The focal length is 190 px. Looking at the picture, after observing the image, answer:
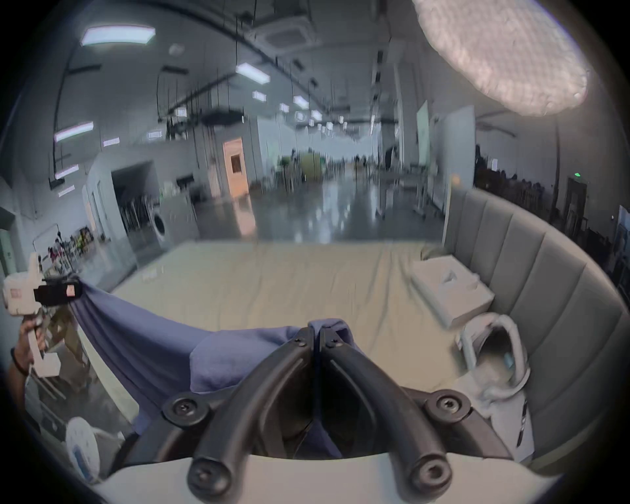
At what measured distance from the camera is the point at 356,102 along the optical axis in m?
5.308

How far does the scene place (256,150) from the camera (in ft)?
19.627

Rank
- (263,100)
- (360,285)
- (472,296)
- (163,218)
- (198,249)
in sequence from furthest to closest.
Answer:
(263,100) > (163,218) > (198,249) > (360,285) > (472,296)

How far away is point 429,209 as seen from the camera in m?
3.203

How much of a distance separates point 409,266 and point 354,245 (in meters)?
0.330

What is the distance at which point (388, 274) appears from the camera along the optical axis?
0.728 metres

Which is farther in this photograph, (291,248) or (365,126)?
(365,126)

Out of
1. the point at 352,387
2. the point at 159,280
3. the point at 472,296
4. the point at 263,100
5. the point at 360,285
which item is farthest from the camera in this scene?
the point at 263,100

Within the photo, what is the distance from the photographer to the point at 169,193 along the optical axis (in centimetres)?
222.8

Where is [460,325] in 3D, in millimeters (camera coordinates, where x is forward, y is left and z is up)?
(432, -449, -227)

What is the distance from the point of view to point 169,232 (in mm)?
2190

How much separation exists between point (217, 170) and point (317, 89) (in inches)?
191.32

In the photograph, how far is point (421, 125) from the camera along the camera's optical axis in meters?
2.971

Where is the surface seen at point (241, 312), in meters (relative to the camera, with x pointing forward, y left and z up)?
(0.602, 0.259, -0.212)

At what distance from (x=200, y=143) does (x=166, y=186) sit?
4.987 metres

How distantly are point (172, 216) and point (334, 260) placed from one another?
2639 millimetres

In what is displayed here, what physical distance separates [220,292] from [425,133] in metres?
4.205

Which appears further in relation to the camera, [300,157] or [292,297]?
[300,157]

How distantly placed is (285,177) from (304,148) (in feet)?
4.183

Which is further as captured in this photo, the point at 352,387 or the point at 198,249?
the point at 198,249

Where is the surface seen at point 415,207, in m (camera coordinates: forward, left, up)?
(3.224, -1.941, 0.858)

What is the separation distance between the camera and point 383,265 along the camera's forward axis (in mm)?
791

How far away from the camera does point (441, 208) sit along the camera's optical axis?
2983 mm
